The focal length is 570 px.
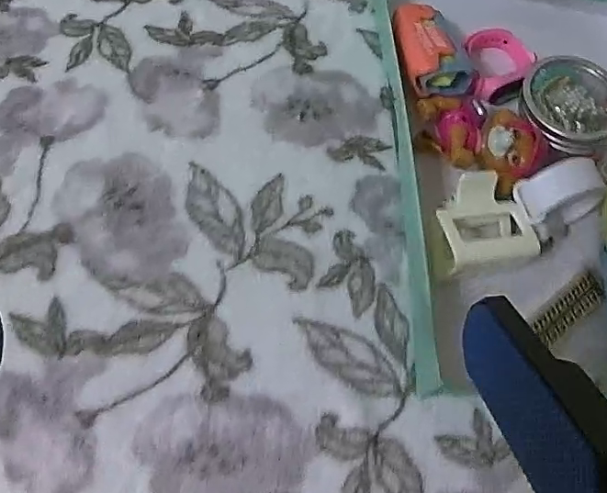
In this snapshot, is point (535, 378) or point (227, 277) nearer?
point (535, 378)

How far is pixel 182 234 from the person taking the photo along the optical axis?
11.06 inches

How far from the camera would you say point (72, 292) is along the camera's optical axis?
0.850ft

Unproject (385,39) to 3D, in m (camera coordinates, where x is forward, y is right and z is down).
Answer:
(0.326, 0.052, -0.124)

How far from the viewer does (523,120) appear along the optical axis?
0.30 metres

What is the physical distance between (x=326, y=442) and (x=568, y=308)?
0.472 ft

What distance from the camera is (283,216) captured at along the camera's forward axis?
29.4cm

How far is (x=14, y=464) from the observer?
222mm

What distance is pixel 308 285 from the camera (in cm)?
28.2

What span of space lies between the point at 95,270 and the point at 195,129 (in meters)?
0.10

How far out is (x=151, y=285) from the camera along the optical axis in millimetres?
268

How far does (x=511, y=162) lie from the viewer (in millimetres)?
296

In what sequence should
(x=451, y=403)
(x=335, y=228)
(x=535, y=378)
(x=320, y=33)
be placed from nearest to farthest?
(x=535, y=378)
(x=451, y=403)
(x=335, y=228)
(x=320, y=33)

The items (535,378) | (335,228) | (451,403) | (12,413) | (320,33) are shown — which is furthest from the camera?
(320,33)

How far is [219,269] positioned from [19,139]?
0.447 ft

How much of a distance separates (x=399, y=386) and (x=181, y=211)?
141 mm

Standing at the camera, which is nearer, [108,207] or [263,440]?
[263,440]

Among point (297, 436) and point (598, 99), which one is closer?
point (297, 436)

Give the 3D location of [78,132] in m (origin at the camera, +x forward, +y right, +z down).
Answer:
(0.292, -0.125, -0.061)

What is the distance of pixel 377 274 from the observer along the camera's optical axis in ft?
0.95

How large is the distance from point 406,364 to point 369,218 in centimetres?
8.0

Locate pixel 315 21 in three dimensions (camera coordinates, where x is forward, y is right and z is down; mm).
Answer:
(351, 10, -147)

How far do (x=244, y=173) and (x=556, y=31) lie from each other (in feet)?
0.90
